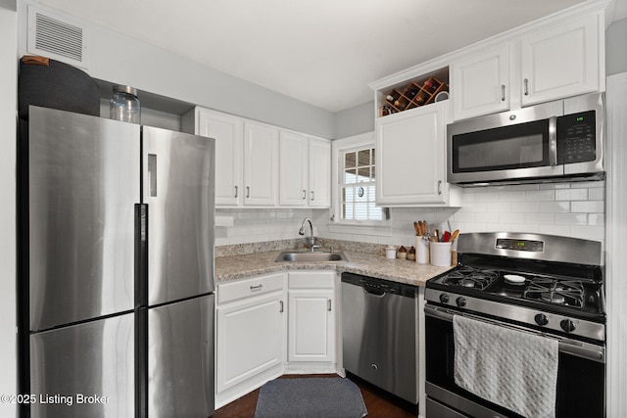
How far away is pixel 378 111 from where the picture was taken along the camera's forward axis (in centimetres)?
270

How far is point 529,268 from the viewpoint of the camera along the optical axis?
205cm

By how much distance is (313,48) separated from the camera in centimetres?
212

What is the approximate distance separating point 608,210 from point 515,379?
1.16m

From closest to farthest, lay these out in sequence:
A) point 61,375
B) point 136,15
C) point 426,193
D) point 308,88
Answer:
1. point 61,375
2. point 136,15
3. point 426,193
4. point 308,88

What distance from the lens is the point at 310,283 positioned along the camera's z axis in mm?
2506

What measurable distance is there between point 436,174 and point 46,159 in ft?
7.60

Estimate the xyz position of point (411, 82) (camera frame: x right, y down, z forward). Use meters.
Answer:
(0.81, -1.05, 2.51)

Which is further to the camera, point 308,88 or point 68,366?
point 308,88

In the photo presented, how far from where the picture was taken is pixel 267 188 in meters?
2.84

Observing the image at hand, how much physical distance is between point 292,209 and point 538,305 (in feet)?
8.07

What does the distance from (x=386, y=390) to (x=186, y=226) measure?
69.8 inches

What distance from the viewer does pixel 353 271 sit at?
2.36m

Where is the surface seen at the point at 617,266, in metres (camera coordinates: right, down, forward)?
(1.79, 0.34, 1.78)

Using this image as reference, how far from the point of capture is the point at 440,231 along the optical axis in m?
2.63

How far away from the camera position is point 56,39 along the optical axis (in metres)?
1.72

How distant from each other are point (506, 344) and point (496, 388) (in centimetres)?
25

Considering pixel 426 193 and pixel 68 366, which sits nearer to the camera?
pixel 68 366

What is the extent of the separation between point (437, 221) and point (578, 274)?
3.30 feet

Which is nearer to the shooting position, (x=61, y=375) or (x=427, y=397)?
(x=61, y=375)

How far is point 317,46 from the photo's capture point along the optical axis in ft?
6.88

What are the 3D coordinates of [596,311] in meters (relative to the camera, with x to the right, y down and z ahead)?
(1.28, 0.47, 1.38)

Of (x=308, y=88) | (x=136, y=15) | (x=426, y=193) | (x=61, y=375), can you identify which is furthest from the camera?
(x=308, y=88)
